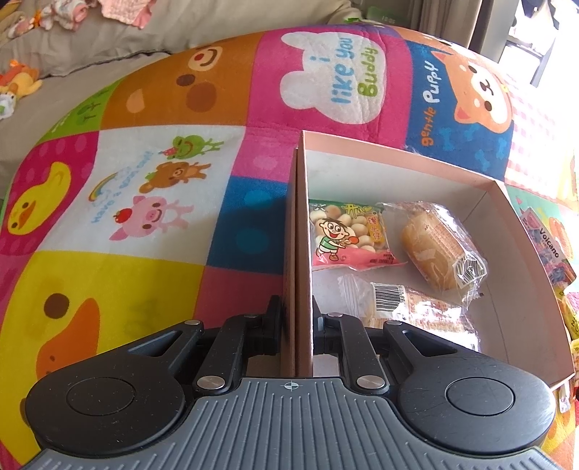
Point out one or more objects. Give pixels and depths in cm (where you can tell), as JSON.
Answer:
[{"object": "pink box", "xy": [302, 231], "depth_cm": 12.6}, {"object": "wrapped bun", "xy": [440, 250], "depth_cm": 16.7}, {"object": "green-pink biscuit packet", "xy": [346, 235], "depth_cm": 19.5}, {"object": "clear cracker packet", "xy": [416, 304]}, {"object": "grey sofa", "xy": [91, 43]}]

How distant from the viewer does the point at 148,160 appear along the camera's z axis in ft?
0.897

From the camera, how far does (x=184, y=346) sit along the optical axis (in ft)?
0.243

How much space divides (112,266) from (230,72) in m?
0.248

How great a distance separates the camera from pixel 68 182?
260 millimetres

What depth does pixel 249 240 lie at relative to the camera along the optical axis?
0.197 m

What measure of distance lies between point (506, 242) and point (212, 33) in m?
0.967

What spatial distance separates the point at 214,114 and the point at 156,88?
0.289ft

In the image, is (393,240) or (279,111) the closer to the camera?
(393,240)

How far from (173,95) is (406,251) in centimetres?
30.2

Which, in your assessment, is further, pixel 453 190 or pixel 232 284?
pixel 453 190

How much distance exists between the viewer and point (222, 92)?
278mm

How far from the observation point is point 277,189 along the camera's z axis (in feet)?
0.766

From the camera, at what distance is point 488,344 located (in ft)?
0.511

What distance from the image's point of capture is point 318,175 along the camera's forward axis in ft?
0.681

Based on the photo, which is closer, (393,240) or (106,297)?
(106,297)

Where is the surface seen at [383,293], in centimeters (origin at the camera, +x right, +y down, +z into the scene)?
(5.5, 3.2, 15.0)

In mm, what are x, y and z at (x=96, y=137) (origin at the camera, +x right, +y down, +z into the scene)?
(-253, -133, 269)
